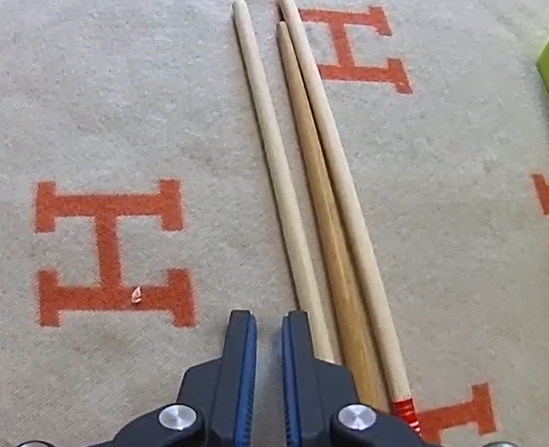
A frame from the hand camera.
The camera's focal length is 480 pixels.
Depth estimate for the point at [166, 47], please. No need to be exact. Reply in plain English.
Roughly 16 cm.
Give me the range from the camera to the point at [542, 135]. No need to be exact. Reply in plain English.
Around 17 cm.
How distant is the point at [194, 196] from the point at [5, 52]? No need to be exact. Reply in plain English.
They're about 10 cm apart.
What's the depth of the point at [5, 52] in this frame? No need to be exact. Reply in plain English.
Depth: 15 cm.
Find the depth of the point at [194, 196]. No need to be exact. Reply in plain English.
Its depth is about 14 cm.
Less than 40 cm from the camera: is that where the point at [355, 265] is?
Yes
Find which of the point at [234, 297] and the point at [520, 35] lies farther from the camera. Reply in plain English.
Farther: the point at [520, 35]
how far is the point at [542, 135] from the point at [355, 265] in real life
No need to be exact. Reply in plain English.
~10 cm
